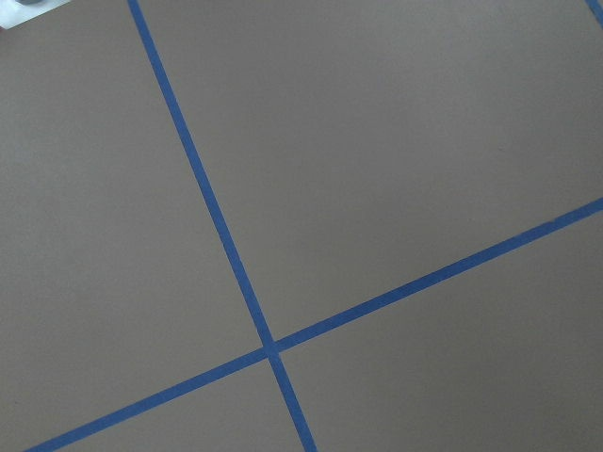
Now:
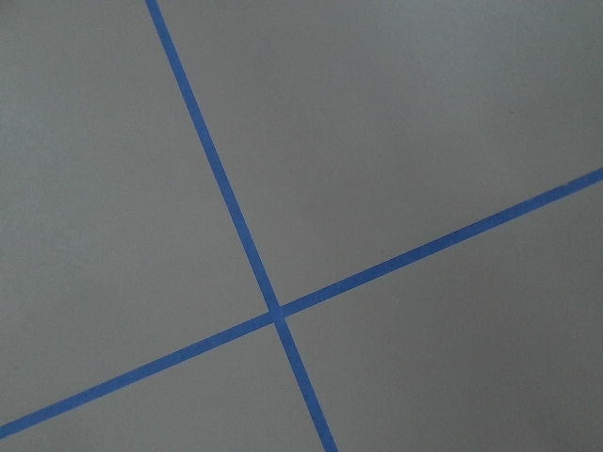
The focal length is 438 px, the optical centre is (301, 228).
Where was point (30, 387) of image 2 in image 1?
[31, 421]
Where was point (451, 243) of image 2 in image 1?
[440, 279]
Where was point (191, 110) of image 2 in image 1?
[186, 148]
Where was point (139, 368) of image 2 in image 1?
[137, 403]
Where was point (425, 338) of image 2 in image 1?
[415, 373]
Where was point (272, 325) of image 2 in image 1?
[267, 360]
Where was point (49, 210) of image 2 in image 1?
[48, 247]
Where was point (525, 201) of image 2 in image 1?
[512, 237]
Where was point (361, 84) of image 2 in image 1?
[352, 122]
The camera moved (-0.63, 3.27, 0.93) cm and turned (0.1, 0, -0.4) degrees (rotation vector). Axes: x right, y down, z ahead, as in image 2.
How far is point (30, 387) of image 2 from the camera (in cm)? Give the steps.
Match in image 1: (31, 421)
Lens distortion: small
With the camera's turn undone = (31, 421) rotated by (-0.1, 0, 0.4) degrees = (29, 420)
Parallax in y = 420 - 387 = 33 px
Pixels from centre = 420 - 228 = 192 px
Depth = (focal length * move down - pixels from centre * move ahead) / parallax = (438 * 3.27 - 192 * 0.93) / 33 = (1432.26 - 178.56) / 33 = 1253.7 / 33 = 38.0 cm
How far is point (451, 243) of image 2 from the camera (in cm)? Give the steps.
Match in image 1: (440, 279)
Lens distortion: small
With the camera's turn undone = (440, 279) rotated by (-0.1, 0, 0.4) degrees = (440, 281)
Parallax in y = 281 - 243 = 38 px
Pixels from centre = 281 - 228 = 53 px
Depth = (focal length * move down - pixels from centre * move ahead) / parallax = (438 * 3.27 - 53 * 0.93) / 38 = (1432.26 - 49.29) / 38 = 1382.97 / 38 = 36.4 cm
